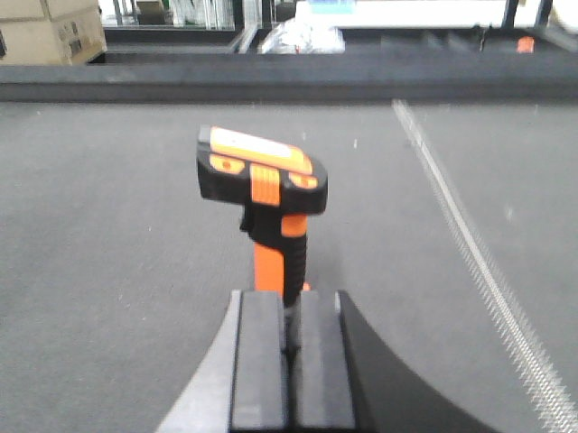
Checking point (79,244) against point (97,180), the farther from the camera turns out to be point (97,180).
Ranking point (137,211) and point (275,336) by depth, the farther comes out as point (137,211).
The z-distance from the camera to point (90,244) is 52.9 centimeters.
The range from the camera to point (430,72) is 89.3 centimeters.
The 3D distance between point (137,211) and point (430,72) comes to 62.9 centimeters.
